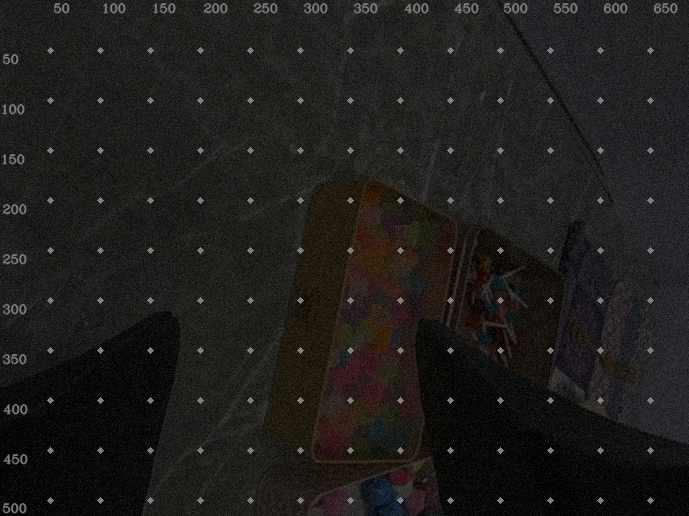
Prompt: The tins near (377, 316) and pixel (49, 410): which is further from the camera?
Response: The tins near (377, 316)

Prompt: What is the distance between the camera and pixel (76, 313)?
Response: 11.1 inches

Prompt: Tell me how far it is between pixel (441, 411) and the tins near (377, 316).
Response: 12.0 inches

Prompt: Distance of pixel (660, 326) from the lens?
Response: 37.9 inches

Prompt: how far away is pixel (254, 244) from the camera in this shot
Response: 14.2 inches

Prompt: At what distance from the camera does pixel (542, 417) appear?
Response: 3.3 inches

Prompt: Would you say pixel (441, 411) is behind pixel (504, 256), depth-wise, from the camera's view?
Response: No

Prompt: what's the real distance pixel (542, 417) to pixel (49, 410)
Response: 2.9 inches

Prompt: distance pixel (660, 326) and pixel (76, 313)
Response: 38.2 inches

